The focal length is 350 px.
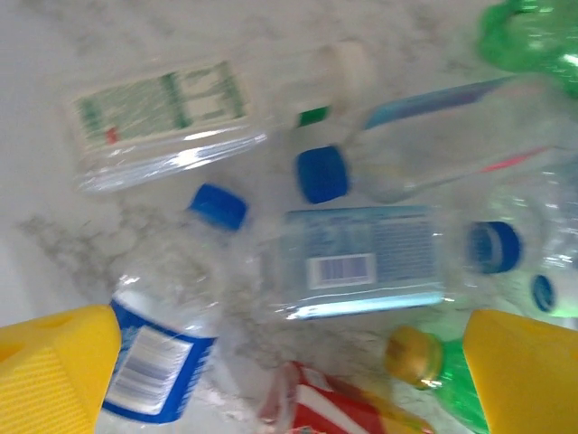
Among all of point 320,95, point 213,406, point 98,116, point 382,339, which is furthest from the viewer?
point 382,339

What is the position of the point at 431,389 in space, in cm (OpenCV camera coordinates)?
(8.2, 9.9, 20.0)

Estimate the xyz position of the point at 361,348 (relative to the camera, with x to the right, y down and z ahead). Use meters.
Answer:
(0.048, 0.087, 0.229)

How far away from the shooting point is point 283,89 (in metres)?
0.187

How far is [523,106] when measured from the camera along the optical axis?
8.12 inches

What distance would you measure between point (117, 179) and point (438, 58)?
0.747ft

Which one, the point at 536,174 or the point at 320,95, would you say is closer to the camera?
the point at 320,95

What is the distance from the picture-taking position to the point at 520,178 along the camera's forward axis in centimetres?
22.2

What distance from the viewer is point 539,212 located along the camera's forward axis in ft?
0.687

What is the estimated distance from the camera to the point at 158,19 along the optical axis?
0.218 meters

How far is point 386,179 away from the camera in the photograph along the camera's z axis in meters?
0.201

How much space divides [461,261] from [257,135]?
17.3cm

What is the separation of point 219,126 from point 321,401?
0.140 meters

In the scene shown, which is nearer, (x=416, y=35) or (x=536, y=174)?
(x=536, y=174)

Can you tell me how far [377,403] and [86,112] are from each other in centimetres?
20.3

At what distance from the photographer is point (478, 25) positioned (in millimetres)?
258

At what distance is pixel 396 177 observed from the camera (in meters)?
0.200

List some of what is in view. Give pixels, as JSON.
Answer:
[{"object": "blue-labelled clear bottle", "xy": [361, 262]}]
